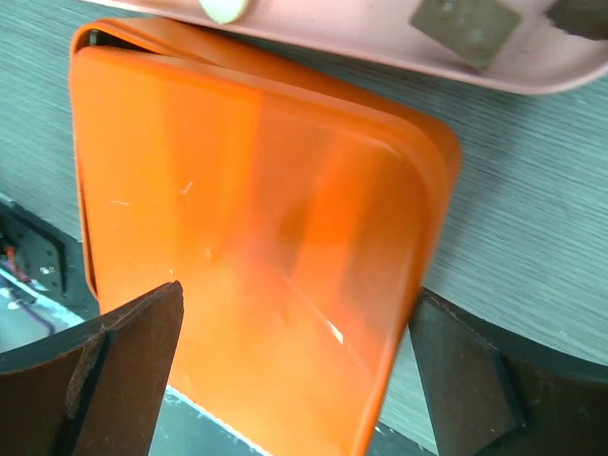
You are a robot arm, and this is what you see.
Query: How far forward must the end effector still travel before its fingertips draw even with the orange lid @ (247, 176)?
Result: 3.4 centimeters
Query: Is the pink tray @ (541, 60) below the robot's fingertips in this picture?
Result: no
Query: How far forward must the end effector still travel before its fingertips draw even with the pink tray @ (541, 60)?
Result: 7.0 centimeters
